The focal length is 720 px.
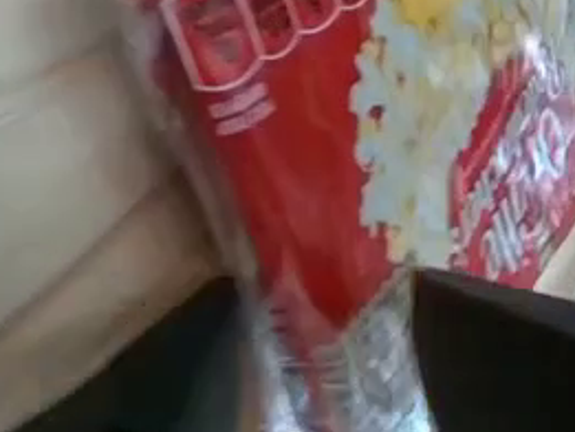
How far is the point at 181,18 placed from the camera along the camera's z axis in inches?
3.23

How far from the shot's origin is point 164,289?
104 mm

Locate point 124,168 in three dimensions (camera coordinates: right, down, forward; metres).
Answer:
(-0.022, -0.007, 0.097)

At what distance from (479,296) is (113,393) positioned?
46mm

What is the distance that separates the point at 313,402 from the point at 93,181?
0.155ft

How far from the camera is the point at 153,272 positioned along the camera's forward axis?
0.335ft

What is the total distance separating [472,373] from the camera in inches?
2.92

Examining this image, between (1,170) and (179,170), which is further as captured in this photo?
(179,170)

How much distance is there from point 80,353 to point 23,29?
1.65 inches

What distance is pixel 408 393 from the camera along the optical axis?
127 mm

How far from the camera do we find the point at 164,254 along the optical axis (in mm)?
103

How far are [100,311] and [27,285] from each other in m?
0.012

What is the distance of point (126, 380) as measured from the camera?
73 millimetres

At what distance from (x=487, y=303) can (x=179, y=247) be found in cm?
4.4

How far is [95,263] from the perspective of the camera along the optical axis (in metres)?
0.094

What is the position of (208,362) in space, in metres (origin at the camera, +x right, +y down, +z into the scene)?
(-0.009, 0.016, 0.081)

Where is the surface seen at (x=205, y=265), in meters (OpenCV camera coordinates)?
(-0.013, 0.007, 0.109)

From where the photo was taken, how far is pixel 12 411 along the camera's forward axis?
0.282 ft

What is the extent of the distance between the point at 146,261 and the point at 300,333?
0.98 inches
